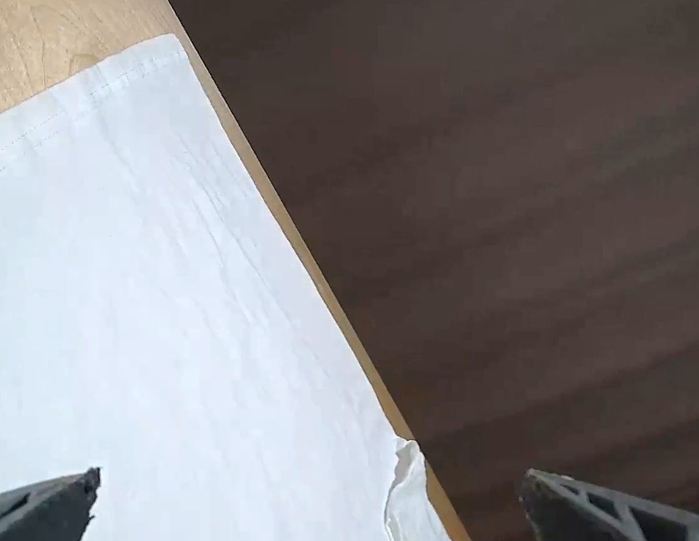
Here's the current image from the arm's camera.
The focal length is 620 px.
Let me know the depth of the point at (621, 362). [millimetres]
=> Approximately 1184 millimetres.
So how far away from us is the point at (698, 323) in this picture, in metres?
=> Approximately 1.138 metres.
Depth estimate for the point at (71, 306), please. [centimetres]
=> Approximately 24.3 centimetres.
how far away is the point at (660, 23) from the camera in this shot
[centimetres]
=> Approximately 92.5 centimetres.
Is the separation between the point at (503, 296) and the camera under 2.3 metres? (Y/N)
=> Y.
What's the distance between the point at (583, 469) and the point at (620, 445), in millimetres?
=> Approximately 96 millimetres.
